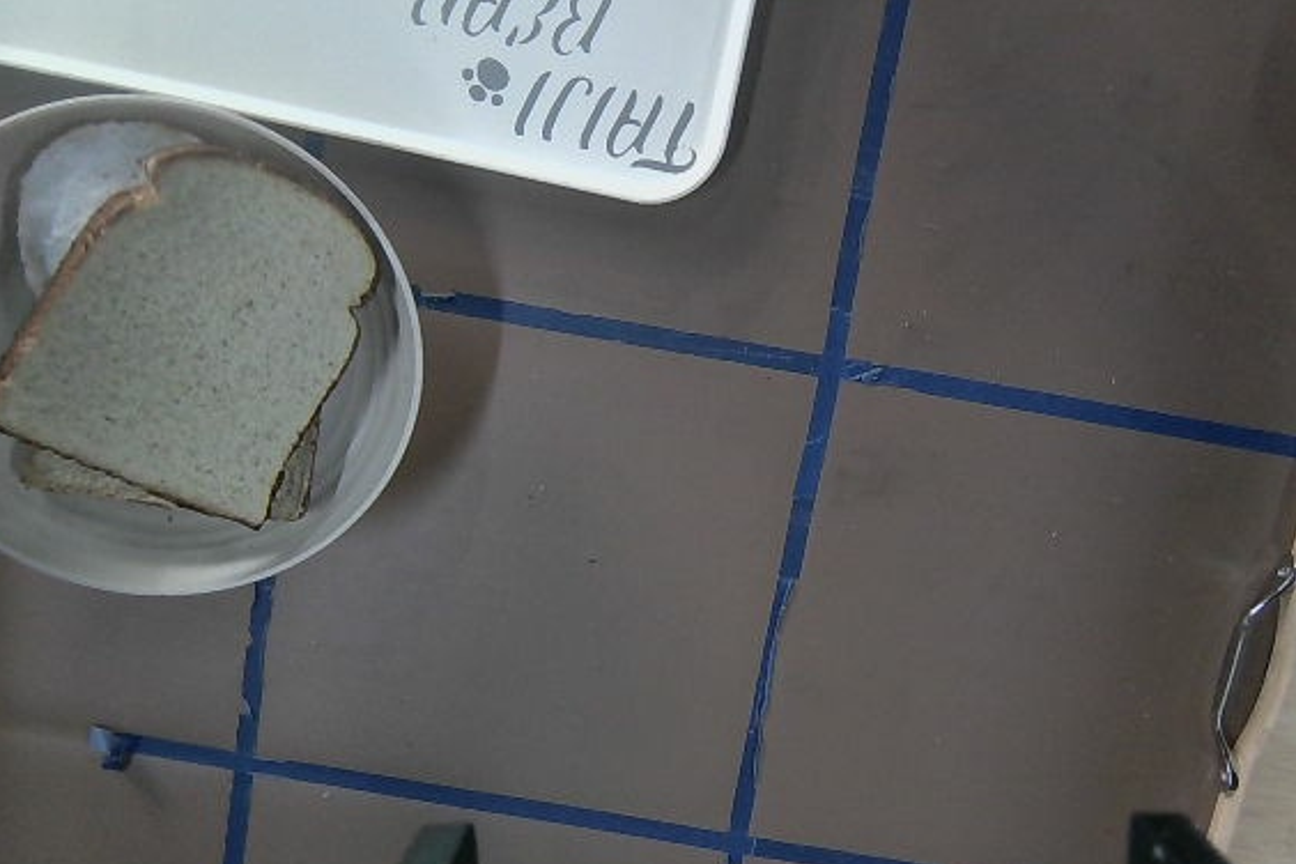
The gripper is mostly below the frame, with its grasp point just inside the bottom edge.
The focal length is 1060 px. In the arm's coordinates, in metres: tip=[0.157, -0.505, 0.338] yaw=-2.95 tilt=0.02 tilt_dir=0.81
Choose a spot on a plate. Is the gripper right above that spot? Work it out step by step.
Plate: at (97, 543)
Spot straight below the gripper: (755, 506)
Offset right in the picture ≈ -0.293 m
Offset up in the picture ≈ -0.006 m
Picture right, in the arm's axes = (cos(yaw), sin(yaw)) = (cos(-2.95), sin(-2.95)) = (-0.982, -0.190)
Picture up, in the arm's axes = (-sin(yaw), cos(yaw)) = (0.190, -0.982)
Move = offset right * picture right + offset up * picture up = -0.293 * (-0.982, -0.190) + (-0.006) * (0.190, -0.982) = (0.287, 0.062) m
Target = tip + move = (0.157, -0.505) + (0.287, 0.062) = (0.444, -0.443) m
Length of the move = sqrt(0.287^2 + 0.062^2) = 0.294 m
Lined up (within 0.02 m)? 0.294 >= 0.02, so no
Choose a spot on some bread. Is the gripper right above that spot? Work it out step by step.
Bread: at (173, 364)
Spot straight below the gripper: (755, 506)
Offset right in the picture ≈ -0.228 m
Offset up in the picture ≈ 0.073 m
Picture right, in the arm's axes = (cos(yaw), sin(yaw)) = (cos(-2.95), sin(-2.95)) = (-0.982, -0.190)
Picture up, in the arm's axes = (-sin(yaw), cos(yaw)) = (0.190, -0.982)
Move = offset right * picture right + offset up * picture up = -0.228 * (-0.982, -0.190) + 0.073 * (0.190, -0.982) = (0.238, -0.028) m
Target = tip + move = (0.157, -0.505) + (0.238, -0.028) = (0.395, -0.533) m
Length of the move = sqrt(0.238^2 + (-0.028)^2) = 0.240 m
Lined up (within 0.02 m)? 0.240 >= 0.02, so no
